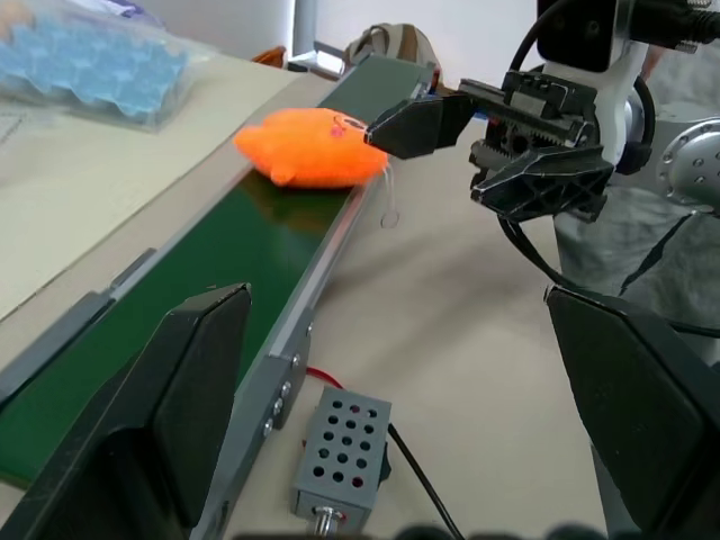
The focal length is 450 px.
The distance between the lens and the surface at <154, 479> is 2.4 in.
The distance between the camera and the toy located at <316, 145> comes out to 11.5 in.
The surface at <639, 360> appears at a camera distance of 2.8 in.
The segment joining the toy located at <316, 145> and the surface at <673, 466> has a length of 10.5 in.
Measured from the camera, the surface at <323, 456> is 8.6 in away.
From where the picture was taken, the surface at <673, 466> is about 2.5 in away.
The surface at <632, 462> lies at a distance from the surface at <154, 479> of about 2.9 in.
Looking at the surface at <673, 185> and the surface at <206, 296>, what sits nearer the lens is the surface at <206, 296>.
